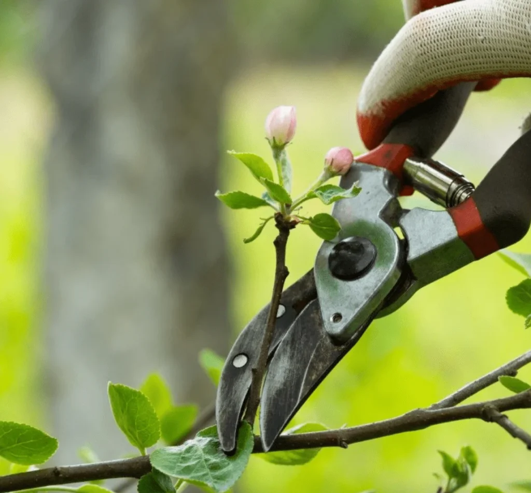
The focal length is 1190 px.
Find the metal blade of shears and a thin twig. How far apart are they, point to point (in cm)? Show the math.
Metal blade of shears: at (250, 354), depth ≈ 40.5 cm
Thin twig: at (270, 316), depth ≈ 37.0 cm
Gap in the image plane ≈ 1.6 cm
Depth gap = 40.5 - 37.0 = 3.5 cm
Distance = √(gap in the image plane² + depth gap²) = √(1.6² + 3.5²) = 3.8 cm
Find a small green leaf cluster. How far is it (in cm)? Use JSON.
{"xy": [283, 193], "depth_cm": 36.1}
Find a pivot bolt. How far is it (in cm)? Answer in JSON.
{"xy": [352, 258], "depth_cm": 41.5}
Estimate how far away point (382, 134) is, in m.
0.468
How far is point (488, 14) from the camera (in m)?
0.421
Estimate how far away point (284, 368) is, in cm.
39.8
